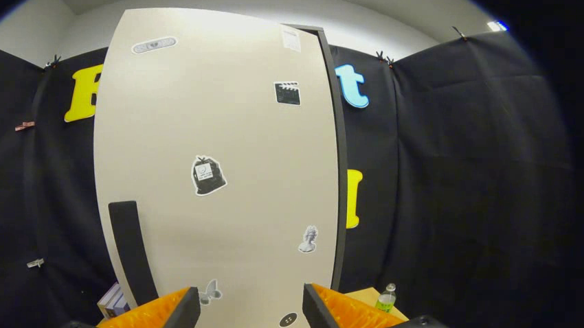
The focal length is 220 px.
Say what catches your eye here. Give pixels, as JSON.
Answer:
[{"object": "shoe cabinet door", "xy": [218, 199]}]

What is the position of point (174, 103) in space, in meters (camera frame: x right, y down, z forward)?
(-0.135, -0.088, 0.235)

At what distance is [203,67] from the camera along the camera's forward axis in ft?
0.848

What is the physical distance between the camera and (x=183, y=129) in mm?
240

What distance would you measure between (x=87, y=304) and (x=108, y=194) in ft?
3.061

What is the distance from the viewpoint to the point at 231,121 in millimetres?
276

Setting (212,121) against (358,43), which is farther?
(358,43)

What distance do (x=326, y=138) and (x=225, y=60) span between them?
0.685ft

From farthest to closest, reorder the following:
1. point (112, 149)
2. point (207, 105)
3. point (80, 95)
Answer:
point (80, 95)
point (207, 105)
point (112, 149)

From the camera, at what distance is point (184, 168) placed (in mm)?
237

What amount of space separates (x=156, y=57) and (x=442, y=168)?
1109 millimetres

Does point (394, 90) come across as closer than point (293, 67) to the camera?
No

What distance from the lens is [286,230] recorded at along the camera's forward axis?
314 millimetres

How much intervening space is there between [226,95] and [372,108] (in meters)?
0.982

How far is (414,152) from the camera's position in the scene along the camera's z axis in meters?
1.051

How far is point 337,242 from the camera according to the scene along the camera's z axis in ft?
1.232

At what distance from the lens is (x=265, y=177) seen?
0.982 ft

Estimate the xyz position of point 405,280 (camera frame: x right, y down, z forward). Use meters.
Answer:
(0.653, 0.668, 0.947)
